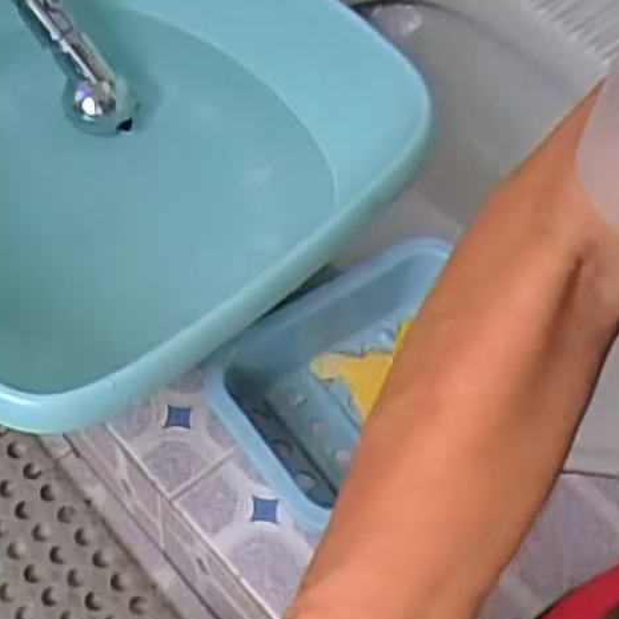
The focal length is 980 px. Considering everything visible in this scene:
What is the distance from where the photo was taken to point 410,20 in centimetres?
82.1

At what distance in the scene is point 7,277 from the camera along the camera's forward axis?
2.077 feet

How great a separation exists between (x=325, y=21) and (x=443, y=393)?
31.0 centimetres

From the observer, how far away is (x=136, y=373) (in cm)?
44.6

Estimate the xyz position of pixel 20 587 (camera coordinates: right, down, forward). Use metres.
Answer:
(-0.183, 0.176, 0.593)

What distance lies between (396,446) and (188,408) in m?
0.240

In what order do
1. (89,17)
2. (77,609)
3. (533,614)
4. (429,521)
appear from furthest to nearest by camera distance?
(89,17) → (77,609) → (533,614) → (429,521)

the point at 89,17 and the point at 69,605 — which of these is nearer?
the point at 69,605

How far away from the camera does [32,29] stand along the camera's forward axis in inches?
24.20

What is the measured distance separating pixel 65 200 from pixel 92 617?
0.269 m

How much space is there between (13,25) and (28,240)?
13.0cm

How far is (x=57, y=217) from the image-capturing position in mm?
635

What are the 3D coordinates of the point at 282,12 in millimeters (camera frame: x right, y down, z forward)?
(-17, -173, 604)

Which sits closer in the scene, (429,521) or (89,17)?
(429,521)

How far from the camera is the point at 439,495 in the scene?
13.03 inches

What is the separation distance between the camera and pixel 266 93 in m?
0.634

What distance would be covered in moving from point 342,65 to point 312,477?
23.4 cm

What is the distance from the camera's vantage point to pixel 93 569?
0.606m

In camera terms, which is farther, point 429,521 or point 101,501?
point 101,501

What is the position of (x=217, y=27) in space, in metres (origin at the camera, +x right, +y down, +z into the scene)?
(-0.060, -0.177, 0.646)

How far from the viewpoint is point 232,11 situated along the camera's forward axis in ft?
2.083

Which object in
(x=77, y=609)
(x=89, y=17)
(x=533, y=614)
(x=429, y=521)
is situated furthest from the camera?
(x=89, y=17)

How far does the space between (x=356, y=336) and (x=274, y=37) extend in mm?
186
